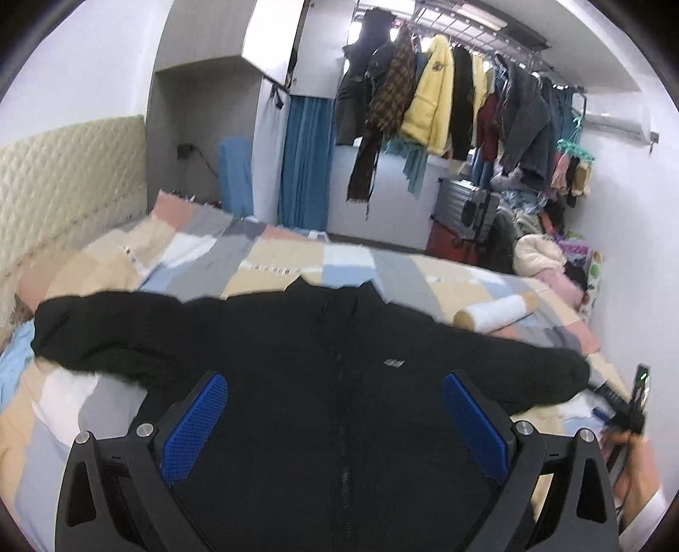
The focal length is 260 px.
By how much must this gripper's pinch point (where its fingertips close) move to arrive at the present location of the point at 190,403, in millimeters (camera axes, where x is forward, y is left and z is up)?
(-49, 54, -5)

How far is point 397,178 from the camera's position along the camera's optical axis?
81.76 inches

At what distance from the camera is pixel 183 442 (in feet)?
0.22

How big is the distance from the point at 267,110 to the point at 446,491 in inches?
67.13

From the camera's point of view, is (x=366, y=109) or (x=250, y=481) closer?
(x=250, y=481)

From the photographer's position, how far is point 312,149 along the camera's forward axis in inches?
72.68

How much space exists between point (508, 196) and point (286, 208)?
1.87 metres

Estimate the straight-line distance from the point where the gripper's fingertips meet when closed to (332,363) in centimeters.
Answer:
31.3

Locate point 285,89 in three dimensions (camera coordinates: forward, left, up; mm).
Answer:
(1355, 346, 1419)

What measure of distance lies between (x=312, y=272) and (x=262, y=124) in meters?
1.08

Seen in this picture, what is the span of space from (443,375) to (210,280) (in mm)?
582

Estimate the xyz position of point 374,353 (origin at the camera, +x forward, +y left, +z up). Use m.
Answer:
(0.463, -0.069, -0.103)

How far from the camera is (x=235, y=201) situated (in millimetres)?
1053

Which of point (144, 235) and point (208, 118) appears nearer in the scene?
point (144, 235)

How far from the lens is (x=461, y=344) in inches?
19.22

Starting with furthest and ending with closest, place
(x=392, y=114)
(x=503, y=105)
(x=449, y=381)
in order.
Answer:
1. (x=503, y=105)
2. (x=392, y=114)
3. (x=449, y=381)

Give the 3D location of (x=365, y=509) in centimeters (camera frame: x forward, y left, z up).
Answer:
(21.7, -3.2, -23.7)

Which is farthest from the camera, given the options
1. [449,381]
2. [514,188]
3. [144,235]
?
[514,188]

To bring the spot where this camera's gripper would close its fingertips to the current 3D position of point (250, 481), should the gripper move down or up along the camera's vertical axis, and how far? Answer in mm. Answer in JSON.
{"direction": "down", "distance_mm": 177}

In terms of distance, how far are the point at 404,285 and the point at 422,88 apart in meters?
0.99

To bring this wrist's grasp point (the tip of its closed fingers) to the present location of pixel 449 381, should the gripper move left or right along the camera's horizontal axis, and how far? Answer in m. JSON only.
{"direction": "right", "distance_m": 0.050}

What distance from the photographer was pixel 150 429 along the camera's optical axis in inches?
2.42

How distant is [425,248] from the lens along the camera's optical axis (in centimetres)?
242.6

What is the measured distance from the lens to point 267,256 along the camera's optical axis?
770mm

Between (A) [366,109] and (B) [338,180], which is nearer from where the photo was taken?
(A) [366,109]

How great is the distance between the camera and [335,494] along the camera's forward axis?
234 mm

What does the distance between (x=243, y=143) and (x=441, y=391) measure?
1.28 meters
